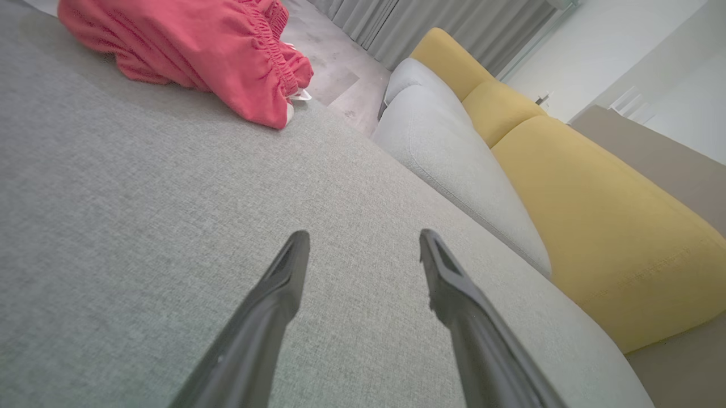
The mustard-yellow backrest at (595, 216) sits 0.809 metres from the camera.
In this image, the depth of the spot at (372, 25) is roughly 3.144 metres.
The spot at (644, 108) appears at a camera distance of 1.510 metres.
